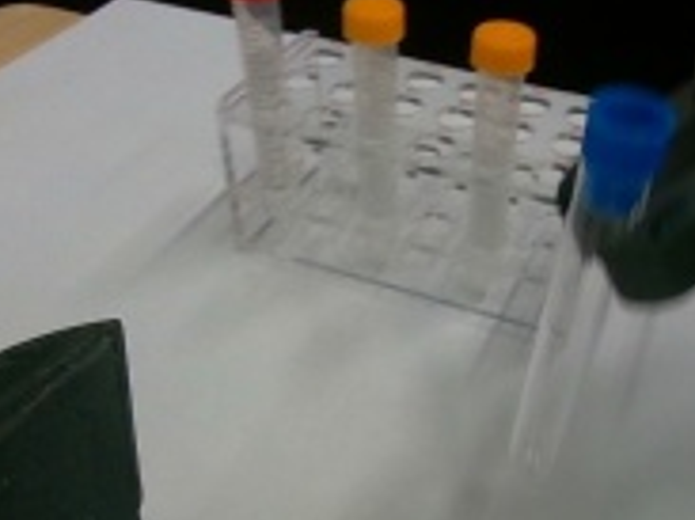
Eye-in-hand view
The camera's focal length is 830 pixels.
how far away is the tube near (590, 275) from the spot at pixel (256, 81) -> 20.0 centimeters
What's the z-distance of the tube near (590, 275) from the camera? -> Approximately 17.2 centimeters.
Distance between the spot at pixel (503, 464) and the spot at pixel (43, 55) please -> I get 39.6 centimeters.
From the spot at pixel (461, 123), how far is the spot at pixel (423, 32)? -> Around 79.0 centimeters.
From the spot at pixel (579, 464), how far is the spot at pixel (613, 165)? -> Around 16.7 centimeters, point to point.
